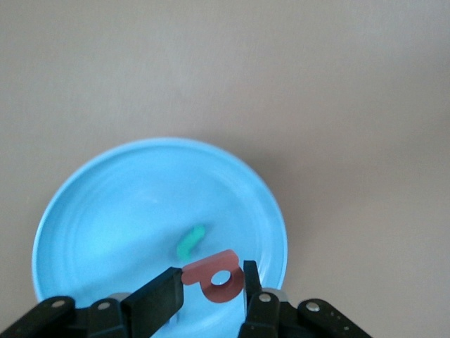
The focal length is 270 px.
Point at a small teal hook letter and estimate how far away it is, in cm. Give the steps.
Pixel: (190, 241)
Edges: (179, 258), (200, 225)
Apparent size = √((200 - 179)² + (258 - 225)²) = 39 px
Physical size ≈ 3.4 cm
Distance = focal length · physical size / apparent size = 270 · 3.4 / 39 = 23.5 cm
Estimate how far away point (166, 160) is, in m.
0.218
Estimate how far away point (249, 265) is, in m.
0.151
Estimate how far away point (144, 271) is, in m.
0.231
